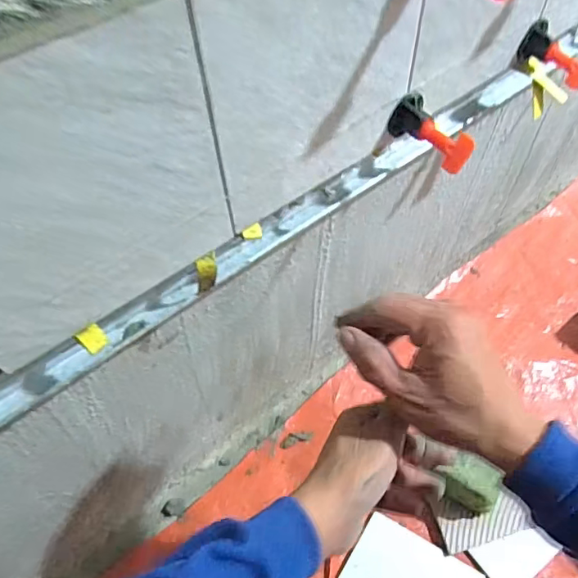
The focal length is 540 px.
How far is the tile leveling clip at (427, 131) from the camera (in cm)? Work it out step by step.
Endpoints: (395, 107), (468, 160)
Physical size ≈ 6.3 cm
Apparent size = √((468 - 395)² + (160 - 107)²) = 90 px
Distance from the camera = focal length × physical size / apparent size = 540 × 6.3 / 90 = 37.8 cm
